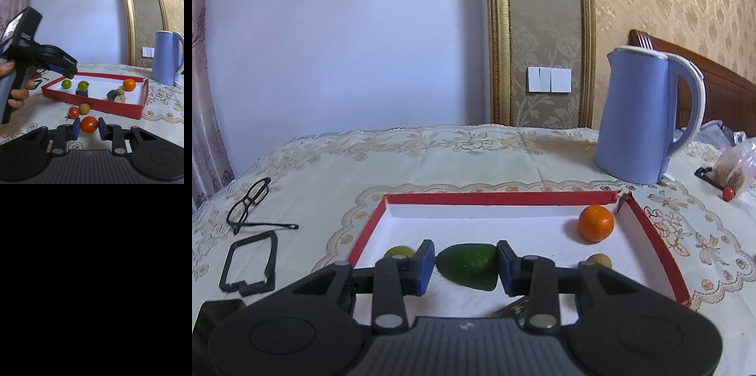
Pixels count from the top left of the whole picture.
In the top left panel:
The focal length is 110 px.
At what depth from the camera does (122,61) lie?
1.025 metres

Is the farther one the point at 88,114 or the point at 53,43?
the point at 53,43

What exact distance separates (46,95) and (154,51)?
49.1 centimetres

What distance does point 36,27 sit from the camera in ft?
0.380

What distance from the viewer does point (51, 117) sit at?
0.235 meters

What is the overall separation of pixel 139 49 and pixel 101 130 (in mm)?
952

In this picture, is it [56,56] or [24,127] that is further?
[24,127]

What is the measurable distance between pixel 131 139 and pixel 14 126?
25.4 centimetres

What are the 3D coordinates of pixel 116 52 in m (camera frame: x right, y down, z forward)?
(0.244, -0.395, 1.008)

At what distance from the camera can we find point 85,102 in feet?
0.833

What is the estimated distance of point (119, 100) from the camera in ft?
0.819

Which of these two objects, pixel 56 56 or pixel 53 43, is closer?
pixel 56 56

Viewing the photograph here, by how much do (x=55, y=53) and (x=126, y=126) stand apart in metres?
0.180

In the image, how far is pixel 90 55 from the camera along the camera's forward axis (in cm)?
108.8

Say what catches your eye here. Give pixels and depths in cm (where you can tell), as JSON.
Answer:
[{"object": "lace tablecloth", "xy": [168, 107]}, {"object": "tan round fruit", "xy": [84, 109], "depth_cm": 23.3}, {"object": "red tray", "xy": [113, 108], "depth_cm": 22.3}, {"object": "smaller red tomato", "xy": [74, 112], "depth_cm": 22.6}]

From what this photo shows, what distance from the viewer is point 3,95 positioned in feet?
0.354

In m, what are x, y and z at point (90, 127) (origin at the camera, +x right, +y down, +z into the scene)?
(-0.002, 0.042, 0.122)

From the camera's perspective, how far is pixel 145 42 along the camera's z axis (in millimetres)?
802
